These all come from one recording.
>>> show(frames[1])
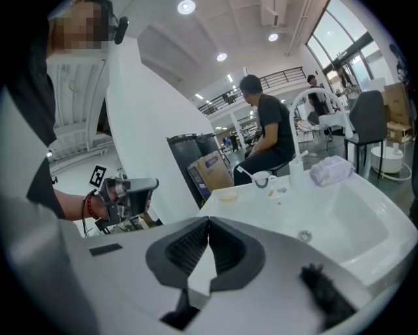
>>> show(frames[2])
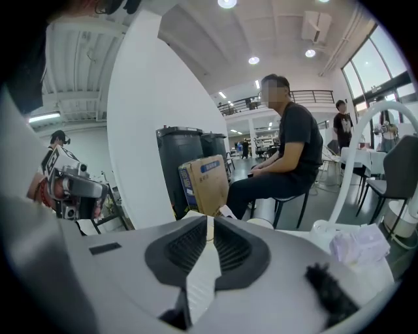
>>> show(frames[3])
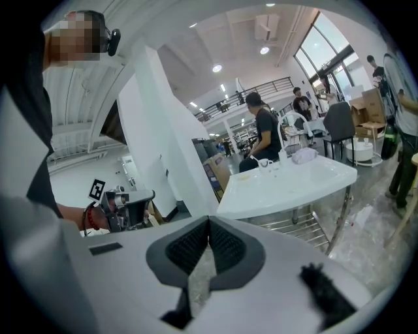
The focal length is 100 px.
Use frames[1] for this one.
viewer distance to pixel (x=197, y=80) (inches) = 174.2
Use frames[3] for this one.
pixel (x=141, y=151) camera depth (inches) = 52.2
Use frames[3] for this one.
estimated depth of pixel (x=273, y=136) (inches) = 37.4
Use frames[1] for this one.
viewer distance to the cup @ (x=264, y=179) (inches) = 14.2
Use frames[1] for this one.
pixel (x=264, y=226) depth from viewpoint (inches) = 10.4
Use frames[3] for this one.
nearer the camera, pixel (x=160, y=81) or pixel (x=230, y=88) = pixel (x=160, y=81)
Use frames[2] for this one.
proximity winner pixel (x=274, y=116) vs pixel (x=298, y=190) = pixel (x=298, y=190)
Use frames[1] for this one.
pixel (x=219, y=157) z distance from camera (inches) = 55.3
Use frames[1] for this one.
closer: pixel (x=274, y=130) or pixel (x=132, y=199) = pixel (x=132, y=199)
